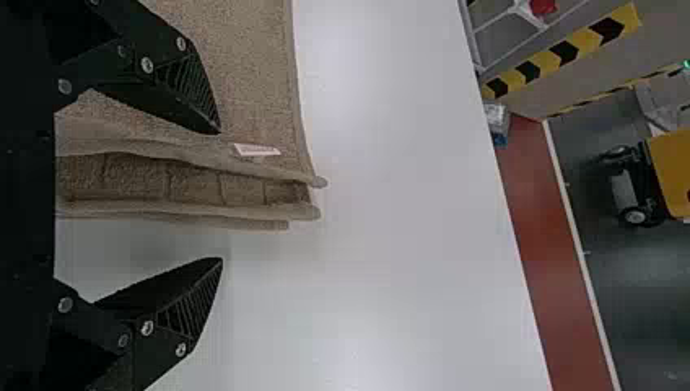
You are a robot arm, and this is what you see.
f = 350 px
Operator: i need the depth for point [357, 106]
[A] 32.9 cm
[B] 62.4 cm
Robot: [A] 32.9 cm
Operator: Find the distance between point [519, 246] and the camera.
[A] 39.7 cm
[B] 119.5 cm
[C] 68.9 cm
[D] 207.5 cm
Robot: [D] 207.5 cm
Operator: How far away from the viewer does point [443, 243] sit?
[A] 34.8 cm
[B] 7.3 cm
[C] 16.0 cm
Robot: [A] 34.8 cm
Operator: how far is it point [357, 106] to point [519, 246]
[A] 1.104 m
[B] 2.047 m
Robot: [B] 2.047 m
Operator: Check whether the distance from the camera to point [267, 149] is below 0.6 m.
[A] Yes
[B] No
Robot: [A] Yes
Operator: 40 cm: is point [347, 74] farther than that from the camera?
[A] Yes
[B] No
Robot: [B] No
